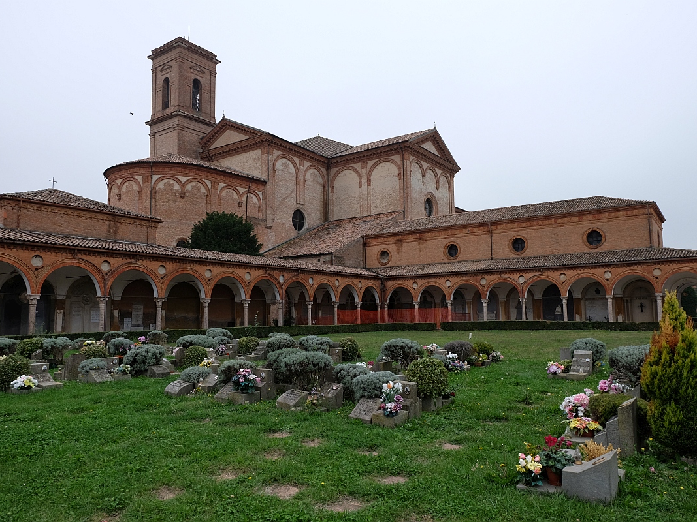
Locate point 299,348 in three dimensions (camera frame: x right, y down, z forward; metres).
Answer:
(-1.17, 2.08, 11.80)

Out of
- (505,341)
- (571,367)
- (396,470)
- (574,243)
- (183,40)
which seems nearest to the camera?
(396,470)

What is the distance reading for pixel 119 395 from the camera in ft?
29.3

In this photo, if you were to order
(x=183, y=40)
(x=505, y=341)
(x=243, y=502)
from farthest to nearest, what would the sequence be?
(x=183, y=40) → (x=505, y=341) → (x=243, y=502)

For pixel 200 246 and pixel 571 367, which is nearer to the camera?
pixel 571 367

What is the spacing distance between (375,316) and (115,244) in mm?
17172

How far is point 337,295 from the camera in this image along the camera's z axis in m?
30.2

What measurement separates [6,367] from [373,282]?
25.1 metres

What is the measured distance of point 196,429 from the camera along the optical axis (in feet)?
21.8

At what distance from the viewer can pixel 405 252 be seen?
35.0m

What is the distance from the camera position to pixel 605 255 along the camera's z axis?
2784 cm

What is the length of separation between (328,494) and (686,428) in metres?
3.58

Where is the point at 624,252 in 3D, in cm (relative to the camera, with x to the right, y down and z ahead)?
(1545, -49, 2754)

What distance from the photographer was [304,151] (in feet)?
130

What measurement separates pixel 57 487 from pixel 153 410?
10.3 ft

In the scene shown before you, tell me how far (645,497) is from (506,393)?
460 cm

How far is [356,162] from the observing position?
40.8 metres

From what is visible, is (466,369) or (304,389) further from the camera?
(466,369)

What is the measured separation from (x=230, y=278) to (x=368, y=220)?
1512 centimetres

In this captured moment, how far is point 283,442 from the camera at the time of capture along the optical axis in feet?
19.6

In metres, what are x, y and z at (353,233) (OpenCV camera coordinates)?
(0.34, -2.02, 36.81)

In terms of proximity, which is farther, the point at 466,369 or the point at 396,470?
the point at 466,369

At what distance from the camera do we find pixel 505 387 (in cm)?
954
